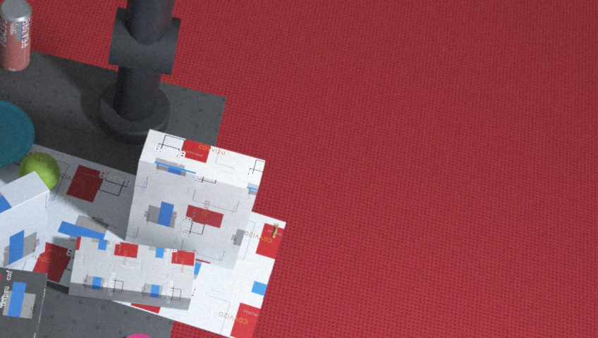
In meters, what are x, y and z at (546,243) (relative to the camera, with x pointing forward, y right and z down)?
(2.989, 0.573, 0.174)

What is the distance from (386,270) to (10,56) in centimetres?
105.3

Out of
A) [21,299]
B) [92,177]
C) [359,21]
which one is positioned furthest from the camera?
[359,21]

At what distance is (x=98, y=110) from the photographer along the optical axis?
2149 mm

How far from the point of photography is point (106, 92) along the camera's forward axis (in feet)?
7.112

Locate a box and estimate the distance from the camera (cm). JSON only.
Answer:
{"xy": [132, 273], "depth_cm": 196.8}

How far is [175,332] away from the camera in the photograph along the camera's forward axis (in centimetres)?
266.1

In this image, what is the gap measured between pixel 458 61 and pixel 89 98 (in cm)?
133.0

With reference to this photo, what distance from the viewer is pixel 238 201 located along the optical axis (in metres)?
1.904

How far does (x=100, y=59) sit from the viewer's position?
304.6 cm

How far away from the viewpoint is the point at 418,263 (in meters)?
2.886

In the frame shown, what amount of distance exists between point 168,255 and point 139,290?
0.255 feet

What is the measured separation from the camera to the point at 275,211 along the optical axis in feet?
9.481

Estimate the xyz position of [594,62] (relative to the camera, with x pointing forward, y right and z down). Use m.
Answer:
(3.373, 0.773, -0.279)

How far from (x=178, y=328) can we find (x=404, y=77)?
3.044 feet

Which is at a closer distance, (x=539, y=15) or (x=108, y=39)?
(x=108, y=39)

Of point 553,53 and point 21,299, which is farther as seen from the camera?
point 553,53

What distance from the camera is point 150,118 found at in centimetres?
215.4
